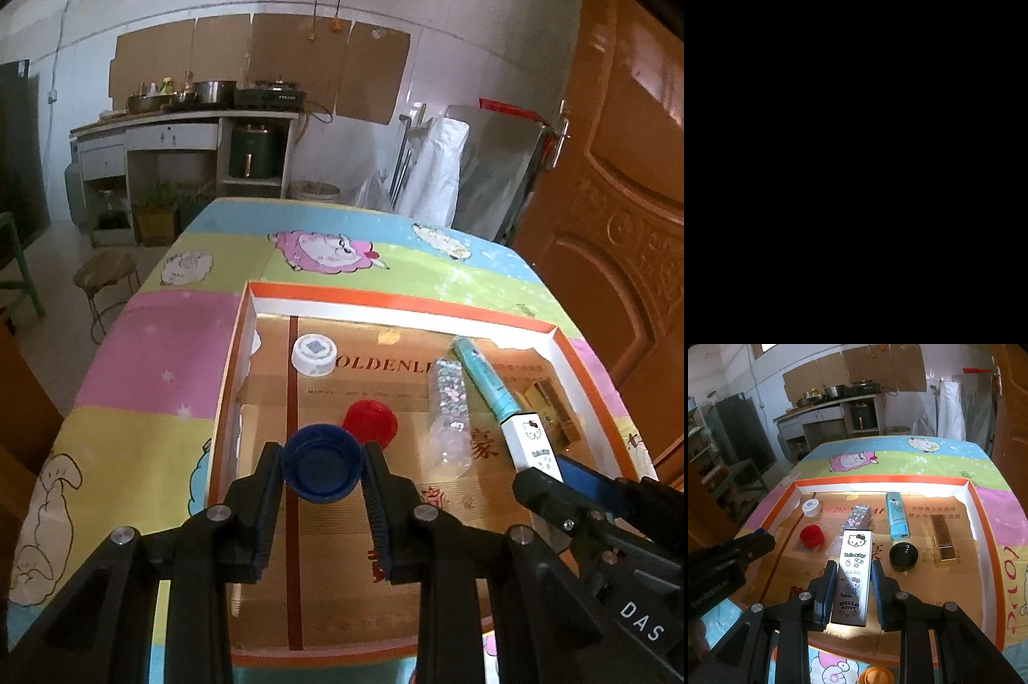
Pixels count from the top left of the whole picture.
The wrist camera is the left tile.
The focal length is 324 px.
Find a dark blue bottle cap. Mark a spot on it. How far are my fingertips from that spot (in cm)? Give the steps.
Where the fingertips would meet: pixel (323, 452), depth: about 13.1 cm
Dark blue bottle cap: pixel (321, 470), depth: about 11.8 cm
Ahead = object depth - fingertip depth = 11.8 - 13.1 = -1.3 cm
Right of the fingertips: about -0.1 cm
Down from the fingertips: about 0.4 cm
Distance = sqrt(ahead^2 + right^2 + down^2) = sqrt((-1.3)^2 + (-0.1)^2 + 0.4^2) = 1.4 cm
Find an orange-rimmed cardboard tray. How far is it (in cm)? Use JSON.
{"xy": [401, 306], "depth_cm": 24.5}
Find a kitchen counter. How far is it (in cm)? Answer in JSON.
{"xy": [180, 127], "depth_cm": 103.8}
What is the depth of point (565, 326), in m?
0.34
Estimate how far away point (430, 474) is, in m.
0.17
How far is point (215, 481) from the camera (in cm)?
13.2
